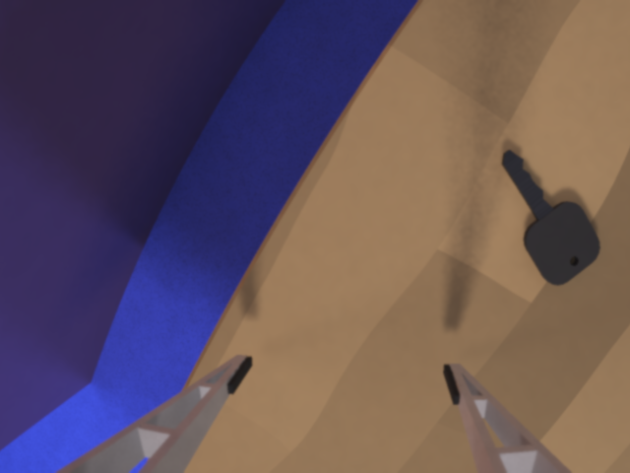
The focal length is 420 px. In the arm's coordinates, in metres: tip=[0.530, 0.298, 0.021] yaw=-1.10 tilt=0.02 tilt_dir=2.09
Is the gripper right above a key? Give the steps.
Key: pixel (553, 229)
Spot straight below the gripper: (349, 355)
Offset right in the image ~ 0.078 m
Offset up in the image ~ 0.054 m
Image right, in the arm's axes = (cos(yaw), sin(yaw)) = (cos(-1.10), sin(-1.10)) = (0.454, -0.891)
Image up, in the arm's axes = (-sin(yaw), cos(yaw)) = (0.891, 0.454)
Move = offset right * image right + offset up * image up = 0.078 * (0.454, -0.891) + 0.054 * (0.891, 0.454) = (0.084, -0.045) m
New position = tip + move = (0.530, 0.298) + (0.084, -0.045) = (0.614, 0.253) m
Distance to move = sqrt(0.084**2 + (-0.045)**2) = 0.095 m
Lined up (within 0.02 m)? 0.095 >= 0.02, so no
